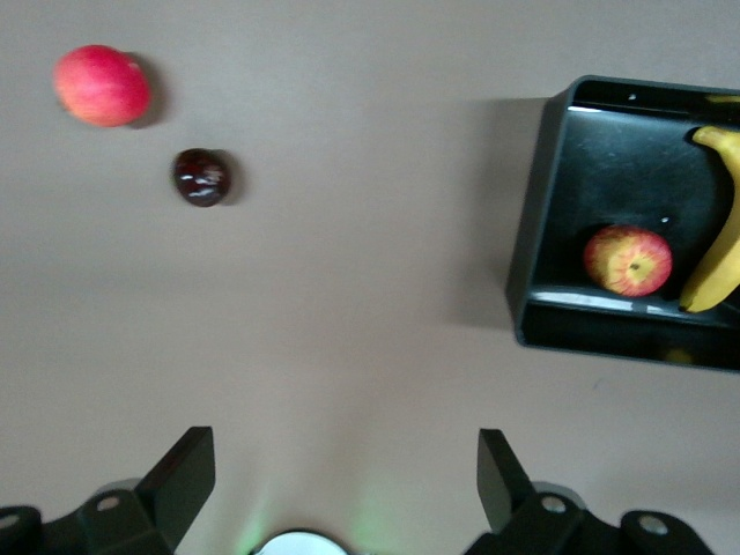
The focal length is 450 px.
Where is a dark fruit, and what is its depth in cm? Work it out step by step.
Location: (201, 178)
Edges: (197, 149), (205, 205)
Apparent span = sqrt((205 - 197)^2 + (205 - 149)^2) = 57 px
Physical span: about 5.7 cm
Depth = focal length * physical span / apparent span = 450 * 5.7 / 57 = 45.0 cm
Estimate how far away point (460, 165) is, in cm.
47.8
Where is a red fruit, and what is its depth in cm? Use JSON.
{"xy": [101, 84], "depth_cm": 41.9}
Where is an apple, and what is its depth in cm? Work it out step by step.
Location: (629, 259)
Edges: (619, 294), (636, 227)
Apparent span = sqrt((636 - 619)^2 + (294 - 227)^2) = 69 px
Physical span: about 6.6 cm
Depth = focal length * physical span / apparent span = 450 * 6.6 / 69 = 43.0 cm
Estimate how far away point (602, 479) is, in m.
0.590
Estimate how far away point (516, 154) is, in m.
0.470
